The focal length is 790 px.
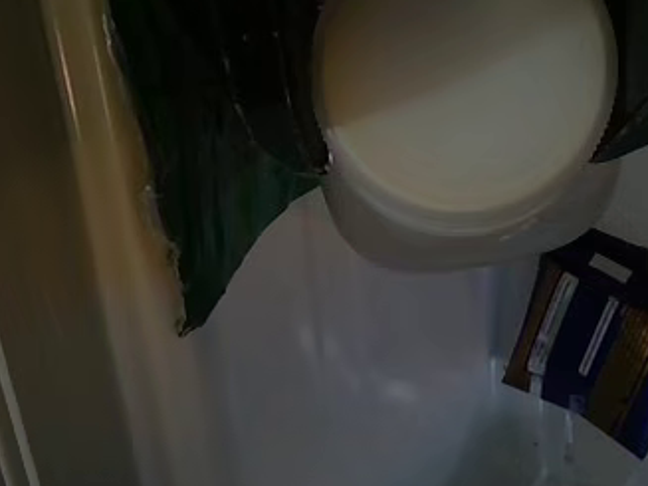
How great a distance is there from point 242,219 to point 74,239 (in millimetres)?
34

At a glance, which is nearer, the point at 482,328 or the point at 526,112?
the point at 526,112

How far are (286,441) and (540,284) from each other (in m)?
0.120

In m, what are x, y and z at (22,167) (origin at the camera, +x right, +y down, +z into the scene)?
(-0.055, -0.014, 0.146)

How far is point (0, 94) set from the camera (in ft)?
0.466

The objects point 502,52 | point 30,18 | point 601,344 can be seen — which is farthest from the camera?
point 601,344

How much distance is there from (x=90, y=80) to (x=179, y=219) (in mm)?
31

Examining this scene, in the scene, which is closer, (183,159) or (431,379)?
(183,159)

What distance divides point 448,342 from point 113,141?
184 millimetres

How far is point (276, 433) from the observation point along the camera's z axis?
23.5 centimetres

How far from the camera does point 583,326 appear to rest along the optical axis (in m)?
0.282

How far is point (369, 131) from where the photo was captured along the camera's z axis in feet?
0.299

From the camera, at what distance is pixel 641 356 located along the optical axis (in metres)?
0.271

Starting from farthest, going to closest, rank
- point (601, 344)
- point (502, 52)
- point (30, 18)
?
1. point (601, 344)
2. point (30, 18)
3. point (502, 52)

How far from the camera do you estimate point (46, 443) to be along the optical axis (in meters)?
0.157

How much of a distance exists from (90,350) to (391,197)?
0.093m

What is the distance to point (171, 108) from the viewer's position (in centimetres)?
15.0

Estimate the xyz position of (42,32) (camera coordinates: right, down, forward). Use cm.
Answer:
(-5.1, -3.8, 14.7)

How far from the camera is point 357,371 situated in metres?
0.260

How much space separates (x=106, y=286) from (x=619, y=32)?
4.46 inches

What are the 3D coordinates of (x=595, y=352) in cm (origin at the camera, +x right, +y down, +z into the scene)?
(10.1, 4.0, 28.2)

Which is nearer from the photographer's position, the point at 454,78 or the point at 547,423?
the point at 454,78

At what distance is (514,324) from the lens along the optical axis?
12.52 inches
